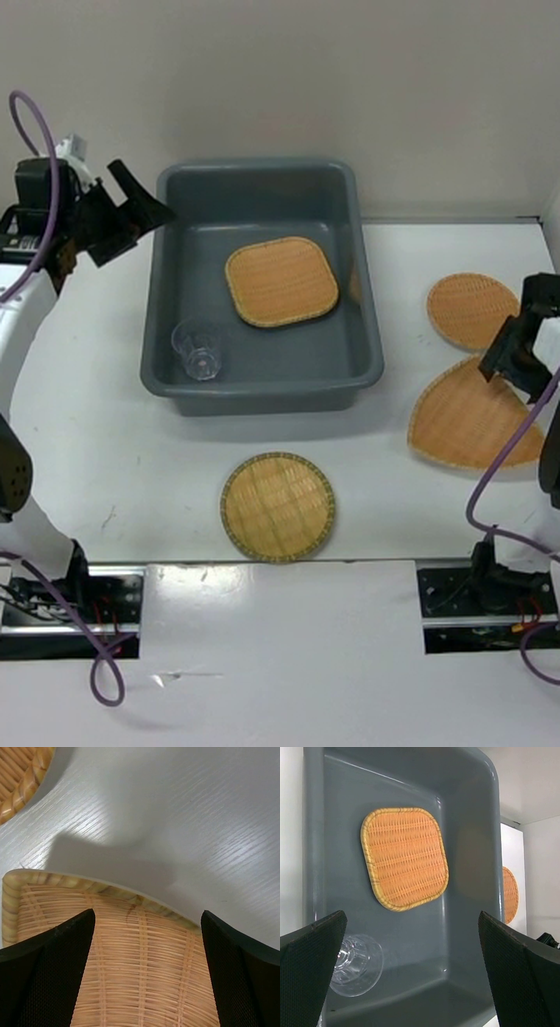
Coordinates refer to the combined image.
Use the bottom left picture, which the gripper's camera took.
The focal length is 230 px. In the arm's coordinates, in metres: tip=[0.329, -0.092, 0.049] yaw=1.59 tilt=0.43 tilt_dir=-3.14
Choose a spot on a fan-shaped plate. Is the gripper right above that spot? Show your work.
Fan-shaped plate: at (139, 975)
Going straight down, the gripper lands at: (148, 894)
Offset right in the image: about -0.010 m
Offset up in the image: about -0.082 m
Image right, in the arm's axes = (cos(yaw), sin(yaw)) = (cos(1.59), sin(1.59)) = (-0.019, 1.000)
Image up, in the arm's axes = (-sin(yaw), cos(yaw)) = (-1.000, -0.019)
Move = offset right * image right + offset up * image up = -0.010 * (-0.019, 1.000) + (-0.082) * (-1.000, -0.019) = (0.082, -0.008) m
New position = tip + move = (0.329, -0.092) + (0.082, -0.008) = (0.411, -0.100) m
Length of the move = sqrt(0.082^2 + (-0.008)^2) = 0.082 m
Lined up (within 0.02 m)? 0.082 >= 0.02, so no
